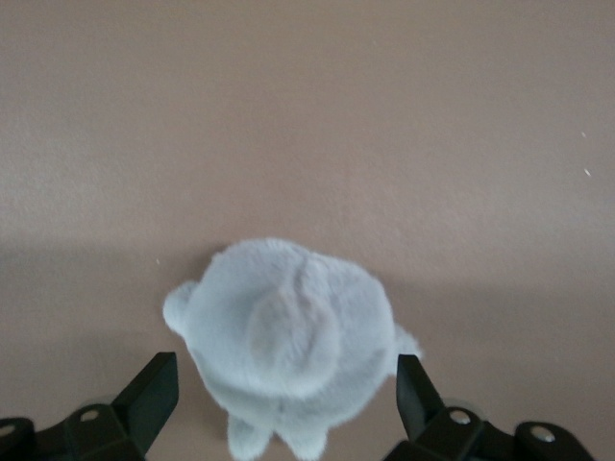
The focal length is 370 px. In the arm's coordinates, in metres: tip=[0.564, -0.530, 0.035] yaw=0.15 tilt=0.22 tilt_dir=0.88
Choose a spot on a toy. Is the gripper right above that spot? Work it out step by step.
Toy: at (287, 336)
Going straight down, the gripper lands at: (285, 371)
Error right in the picture ~ 0.001 m
Error up in the picture ~ 0.015 m
Picture right, in the arm's axes = (cos(yaw), sin(yaw)) = (cos(0.15), sin(0.15)) = (0.989, 0.149)
Picture up, in the arm's axes = (-sin(yaw), cos(yaw)) = (-0.149, 0.989)
Move = error right * picture right + error up * picture up = 0.001 * (0.989, 0.149) + 0.015 * (-0.149, 0.989) = (-0.001, 0.015) m
Goal = tip + move = (0.564, -0.530) + (-0.001, 0.015) = (0.563, -0.515) m
Length of the move = sqrt((-0.001)**2 + 0.015**2) = 0.015 m
Lined up (within 0.02 m)? 0.015 < 0.02, so yes
